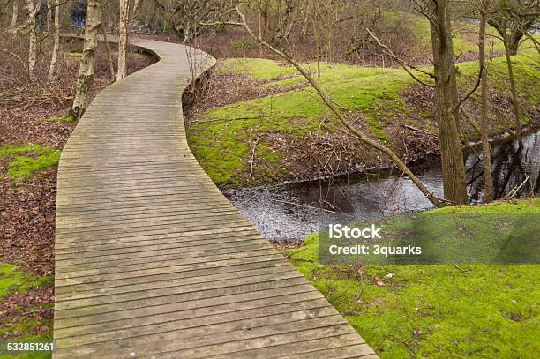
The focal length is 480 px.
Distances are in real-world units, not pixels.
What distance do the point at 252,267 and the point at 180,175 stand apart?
4.80 m

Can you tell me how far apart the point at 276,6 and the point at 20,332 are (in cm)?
3828

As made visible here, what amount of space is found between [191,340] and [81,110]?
14584 mm

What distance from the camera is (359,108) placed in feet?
70.7

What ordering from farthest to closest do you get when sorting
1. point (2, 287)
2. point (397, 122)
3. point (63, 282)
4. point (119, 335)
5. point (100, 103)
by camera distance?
1. point (397, 122)
2. point (100, 103)
3. point (2, 287)
4. point (63, 282)
5. point (119, 335)

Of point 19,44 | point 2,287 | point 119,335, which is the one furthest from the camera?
point 19,44

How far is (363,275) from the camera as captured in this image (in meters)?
8.35

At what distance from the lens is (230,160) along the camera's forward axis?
17594 millimetres

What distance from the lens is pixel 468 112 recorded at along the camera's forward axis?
2366 centimetres

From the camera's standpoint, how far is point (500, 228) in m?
9.43

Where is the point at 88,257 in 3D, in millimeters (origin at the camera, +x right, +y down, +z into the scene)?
(-2869, 1229, 7520)

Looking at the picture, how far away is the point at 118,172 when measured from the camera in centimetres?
1140

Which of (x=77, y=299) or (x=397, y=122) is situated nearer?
(x=77, y=299)

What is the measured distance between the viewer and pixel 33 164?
14.0 m

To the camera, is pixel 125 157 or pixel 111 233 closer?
pixel 111 233

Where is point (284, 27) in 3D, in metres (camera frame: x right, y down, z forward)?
(1.21, -12.66, 39.62)

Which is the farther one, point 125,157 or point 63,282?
point 125,157

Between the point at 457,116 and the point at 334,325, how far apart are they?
8.96 metres

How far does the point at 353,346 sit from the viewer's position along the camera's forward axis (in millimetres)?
5684

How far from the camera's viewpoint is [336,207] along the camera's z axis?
1473cm

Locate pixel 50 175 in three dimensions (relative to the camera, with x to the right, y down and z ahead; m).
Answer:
(-6.30, -0.13, 13.65)

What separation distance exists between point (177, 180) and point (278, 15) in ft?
93.3

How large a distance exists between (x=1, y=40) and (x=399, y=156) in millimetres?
20499
